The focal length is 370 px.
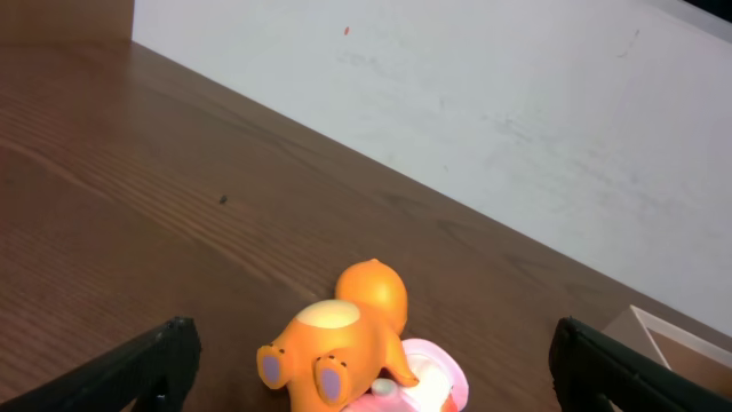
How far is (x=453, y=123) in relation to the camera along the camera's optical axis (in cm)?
57.3

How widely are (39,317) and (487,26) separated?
557 millimetres

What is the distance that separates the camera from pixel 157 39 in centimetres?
63.5

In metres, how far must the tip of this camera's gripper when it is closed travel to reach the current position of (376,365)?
0.147

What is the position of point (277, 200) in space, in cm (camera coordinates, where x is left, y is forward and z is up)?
(10.7, 43.1, 0.7)

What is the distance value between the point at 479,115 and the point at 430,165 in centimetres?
11.0

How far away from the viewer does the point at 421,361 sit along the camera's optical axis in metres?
0.253

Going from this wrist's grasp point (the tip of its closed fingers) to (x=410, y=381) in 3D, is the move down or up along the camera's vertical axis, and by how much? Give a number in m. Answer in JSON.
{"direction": "down", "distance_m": 0.076}

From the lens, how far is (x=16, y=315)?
0.741 feet

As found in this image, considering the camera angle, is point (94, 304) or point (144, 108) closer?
point (94, 304)

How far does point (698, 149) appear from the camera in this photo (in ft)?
1.672

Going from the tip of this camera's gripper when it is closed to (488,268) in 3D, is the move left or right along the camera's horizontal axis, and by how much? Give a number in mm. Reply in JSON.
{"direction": "right", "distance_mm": 160}

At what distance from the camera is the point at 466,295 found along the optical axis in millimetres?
424

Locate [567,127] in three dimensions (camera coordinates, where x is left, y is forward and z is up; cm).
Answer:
(-28.8, 53.6, 11.5)

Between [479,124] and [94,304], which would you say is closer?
[94,304]

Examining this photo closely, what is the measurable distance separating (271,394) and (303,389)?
4.9cm

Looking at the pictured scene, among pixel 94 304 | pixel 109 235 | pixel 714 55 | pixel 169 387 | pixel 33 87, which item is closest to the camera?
pixel 169 387

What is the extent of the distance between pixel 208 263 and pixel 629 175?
57.9cm

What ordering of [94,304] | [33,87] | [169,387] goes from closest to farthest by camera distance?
[169,387] → [94,304] → [33,87]

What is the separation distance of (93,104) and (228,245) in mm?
277

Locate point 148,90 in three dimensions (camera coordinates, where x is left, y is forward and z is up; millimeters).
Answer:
(316, 526, 166)

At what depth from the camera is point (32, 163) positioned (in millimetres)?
333

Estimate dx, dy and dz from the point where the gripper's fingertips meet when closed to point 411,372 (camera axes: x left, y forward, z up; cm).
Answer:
(-2.8, 14.2, -7.3)

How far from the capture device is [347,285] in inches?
11.39

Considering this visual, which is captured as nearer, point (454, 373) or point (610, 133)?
point (454, 373)

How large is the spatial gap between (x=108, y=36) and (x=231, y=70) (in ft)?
0.666

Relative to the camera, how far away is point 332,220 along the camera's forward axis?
0.442 metres
